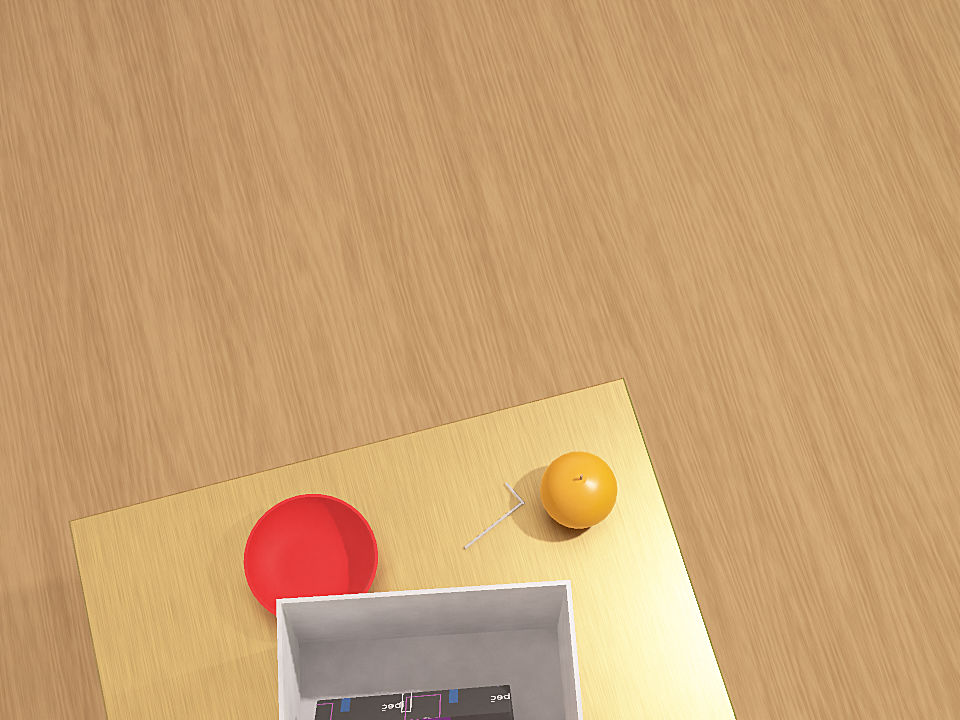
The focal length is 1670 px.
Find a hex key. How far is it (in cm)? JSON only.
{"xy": [500, 519], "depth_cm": 167.4}
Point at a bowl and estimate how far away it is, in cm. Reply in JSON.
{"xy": [309, 551], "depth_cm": 166.0}
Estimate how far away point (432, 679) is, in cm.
161.4
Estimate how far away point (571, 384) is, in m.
2.722
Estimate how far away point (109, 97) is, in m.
2.919
